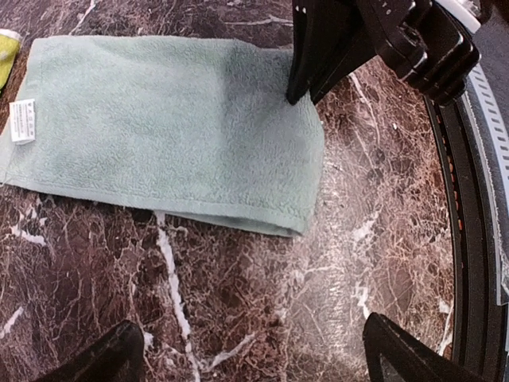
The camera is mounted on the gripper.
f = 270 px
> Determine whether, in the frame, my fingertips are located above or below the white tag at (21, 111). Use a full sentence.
In the frame, the fingertips are below the white tag at (21, 111).
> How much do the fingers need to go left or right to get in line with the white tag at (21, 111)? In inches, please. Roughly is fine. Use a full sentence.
To line the gripper up with the white tag at (21, 111), it needs to move 6 in left.
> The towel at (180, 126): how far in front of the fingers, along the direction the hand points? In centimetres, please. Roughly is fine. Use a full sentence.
The approach depth from the fingertips to the towel at (180, 126) is about 10 cm.
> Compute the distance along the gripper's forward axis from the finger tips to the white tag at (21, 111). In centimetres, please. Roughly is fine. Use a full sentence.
The gripper's remaining advance to be level with the white tag at (21, 111) is 8 cm.
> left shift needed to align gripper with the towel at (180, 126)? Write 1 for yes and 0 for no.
1
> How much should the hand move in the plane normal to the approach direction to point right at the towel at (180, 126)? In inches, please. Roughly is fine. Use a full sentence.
Aligning the claw with the towel at (180, 126) in the gripper's frame takes 2 in left and 2 in up.
